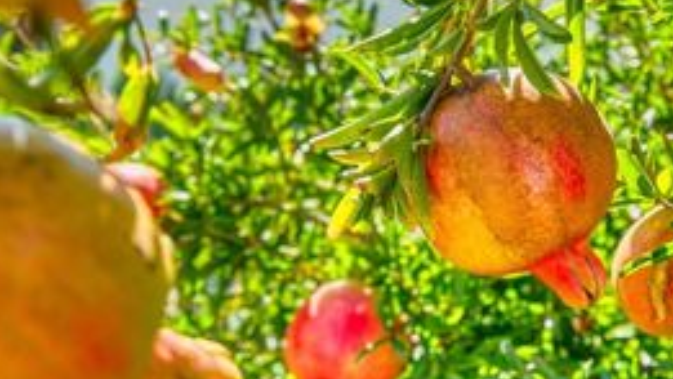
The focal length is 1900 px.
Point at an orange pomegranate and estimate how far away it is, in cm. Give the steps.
Location: (519, 184)
Edges: (478, 78), (571, 305)
Size in pixels = sqrt((571 - 478)**2 + (305 - 78)**2) = 245 px
Physical size ~ 8.9 cm
Depth = focal length * physical size / size in pixels = 1900 * 8.9 / 245 = 69.0 cm
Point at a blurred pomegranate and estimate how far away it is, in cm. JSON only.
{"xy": [341, 351], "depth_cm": 108.0}
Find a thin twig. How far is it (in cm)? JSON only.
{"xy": [478, 3], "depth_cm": 70.5}
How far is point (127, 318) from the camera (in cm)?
49.5
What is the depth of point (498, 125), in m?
0.685
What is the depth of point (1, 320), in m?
0.481
